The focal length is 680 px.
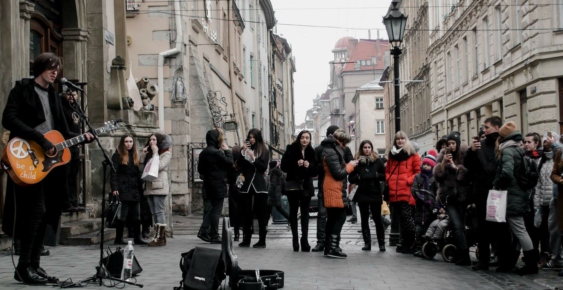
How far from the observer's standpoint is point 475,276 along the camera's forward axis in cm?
824

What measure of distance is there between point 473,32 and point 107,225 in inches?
876

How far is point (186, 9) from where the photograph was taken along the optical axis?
22109 millimetres

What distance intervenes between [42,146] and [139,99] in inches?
418

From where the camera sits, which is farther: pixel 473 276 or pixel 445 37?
pixel 445 37

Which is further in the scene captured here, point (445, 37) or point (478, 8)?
point (445, 37)

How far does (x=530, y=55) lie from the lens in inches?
830

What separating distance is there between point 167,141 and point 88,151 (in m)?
2.19

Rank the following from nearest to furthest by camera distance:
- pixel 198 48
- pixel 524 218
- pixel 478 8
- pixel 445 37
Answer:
pixel 524 218
pixel 198 48
pixel 478 8
pixel 445 37

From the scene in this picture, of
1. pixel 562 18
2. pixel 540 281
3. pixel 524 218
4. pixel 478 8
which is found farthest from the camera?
pixel 478 8

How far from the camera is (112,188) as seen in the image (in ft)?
35.3

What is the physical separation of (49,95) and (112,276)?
1.84m

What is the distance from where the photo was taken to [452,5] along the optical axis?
1312 inches

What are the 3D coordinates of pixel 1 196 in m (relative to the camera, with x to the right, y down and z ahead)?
(-4.03, 0.75, 9.83)

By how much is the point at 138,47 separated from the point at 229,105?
32.9ft

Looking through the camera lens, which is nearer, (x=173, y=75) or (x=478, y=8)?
(x=173, y=75)

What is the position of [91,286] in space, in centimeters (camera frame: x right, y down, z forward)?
(-175, 130, 625)

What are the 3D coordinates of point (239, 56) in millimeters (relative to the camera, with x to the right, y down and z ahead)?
(-2190, -4680, 35531)

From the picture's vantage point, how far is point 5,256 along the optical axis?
8320 millimetres

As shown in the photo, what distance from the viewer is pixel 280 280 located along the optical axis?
6.47 m

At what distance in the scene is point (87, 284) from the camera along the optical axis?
6309 millimetres

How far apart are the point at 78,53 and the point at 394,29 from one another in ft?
21.7

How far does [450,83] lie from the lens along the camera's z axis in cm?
3564
